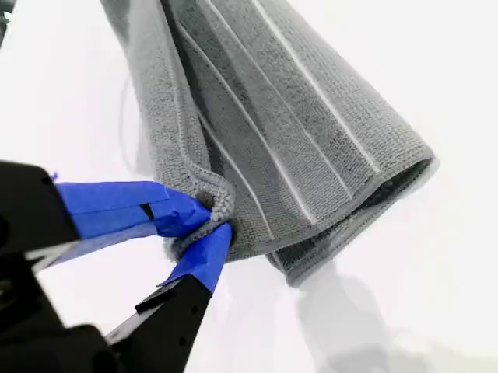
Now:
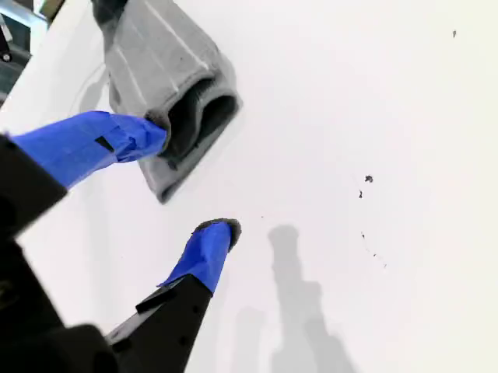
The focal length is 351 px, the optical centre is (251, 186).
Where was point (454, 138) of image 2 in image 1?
out of view
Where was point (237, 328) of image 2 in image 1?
[371, 310]
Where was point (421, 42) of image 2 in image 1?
out of view
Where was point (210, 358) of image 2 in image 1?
[338, 341]
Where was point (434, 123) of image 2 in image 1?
out of view
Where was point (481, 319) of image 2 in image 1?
out of view
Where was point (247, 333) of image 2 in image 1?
[385, 317]
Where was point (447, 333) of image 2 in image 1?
out of view
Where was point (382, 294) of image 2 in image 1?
out of view
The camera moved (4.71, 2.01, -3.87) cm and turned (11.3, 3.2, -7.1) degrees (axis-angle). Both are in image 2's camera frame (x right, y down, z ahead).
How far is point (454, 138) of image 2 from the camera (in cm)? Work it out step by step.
Match in image 1: out of view, so can't triangulate
Estimated depth: about 15.2 cm
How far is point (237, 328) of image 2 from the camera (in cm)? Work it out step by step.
Match in image 1: (371, 310)
Lens distortion: small
Corrected for the turn = (371, 310) rotated by (-11.3, -3.2, 7.1) degrees = (338, 406)
Shift in x = 338 - 237 = 101 px
Pixels from centre = 338 - 251 = 87 px
Depth = (focal length * move right - pixels from centre * move ahead) / shift = (351 * 4.71 - 87 * (-3.87)) / 101 = (1653.21 - (-336.69)) / 101 = 1989.9 / 101 = 19.7 cm
